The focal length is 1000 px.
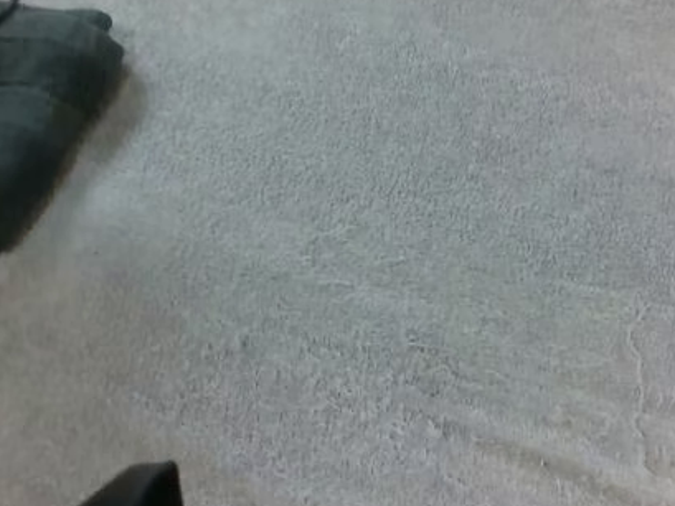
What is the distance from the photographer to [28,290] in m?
0.567

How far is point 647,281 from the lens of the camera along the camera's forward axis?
456 mm

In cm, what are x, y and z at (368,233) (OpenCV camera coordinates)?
(1.6, -1.0, 51.6)

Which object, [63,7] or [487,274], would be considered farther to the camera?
[63,7]

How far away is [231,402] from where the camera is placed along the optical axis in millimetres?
497

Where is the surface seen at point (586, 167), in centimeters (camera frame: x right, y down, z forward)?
(12.3, -4.3, 49.4)

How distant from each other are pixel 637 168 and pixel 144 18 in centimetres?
32.0

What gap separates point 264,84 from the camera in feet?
1.915

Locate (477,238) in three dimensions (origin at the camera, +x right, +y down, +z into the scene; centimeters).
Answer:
(6.9, -0.8, 49.5)

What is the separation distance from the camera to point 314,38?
0.588 meters

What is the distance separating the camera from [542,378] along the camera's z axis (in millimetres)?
451

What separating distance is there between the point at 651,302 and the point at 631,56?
0.455 ft

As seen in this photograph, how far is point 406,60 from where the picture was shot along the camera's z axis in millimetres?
560

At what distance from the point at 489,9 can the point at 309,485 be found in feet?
0.909

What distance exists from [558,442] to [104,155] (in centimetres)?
31.3

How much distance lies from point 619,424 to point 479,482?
0.219 ft

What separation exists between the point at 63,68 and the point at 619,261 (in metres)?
0.330

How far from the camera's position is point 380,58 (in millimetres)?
566

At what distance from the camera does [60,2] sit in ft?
2.176
